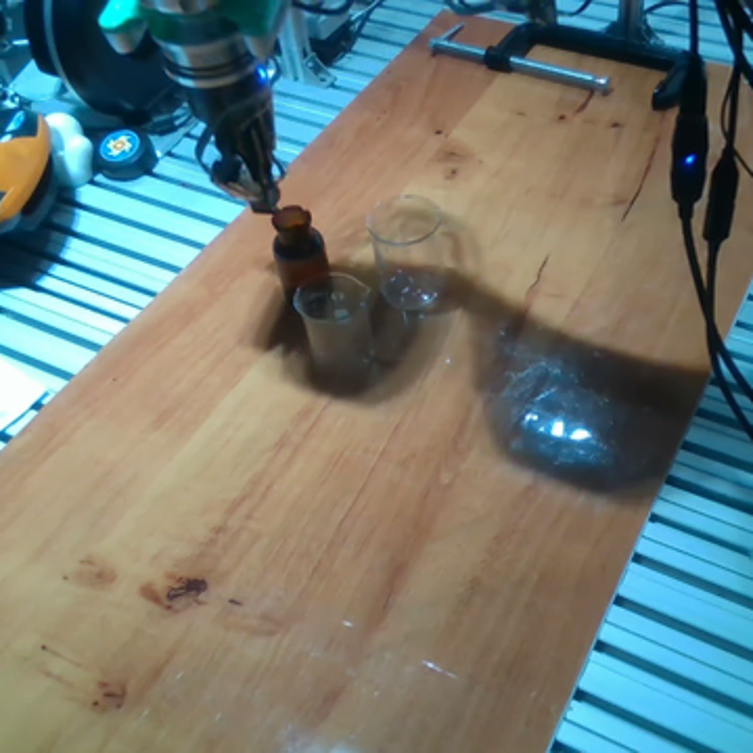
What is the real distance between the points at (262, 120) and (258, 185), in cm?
6.0
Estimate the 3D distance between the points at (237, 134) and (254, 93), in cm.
4.4
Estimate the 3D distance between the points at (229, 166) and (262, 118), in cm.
6.3
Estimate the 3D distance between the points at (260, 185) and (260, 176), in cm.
0.9
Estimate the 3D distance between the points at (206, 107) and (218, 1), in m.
0.106
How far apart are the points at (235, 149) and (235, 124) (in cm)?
2.5
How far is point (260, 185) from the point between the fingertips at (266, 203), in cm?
5.0
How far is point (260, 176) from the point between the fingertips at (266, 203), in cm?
5.7
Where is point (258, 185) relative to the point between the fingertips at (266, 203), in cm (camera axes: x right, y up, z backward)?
0.5, 0.8, 5.7
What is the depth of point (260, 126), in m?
0.895
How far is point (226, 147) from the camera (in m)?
0.859
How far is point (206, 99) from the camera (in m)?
0.821
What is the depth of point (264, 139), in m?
0.907
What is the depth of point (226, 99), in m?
0.820
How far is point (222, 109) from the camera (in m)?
0.828
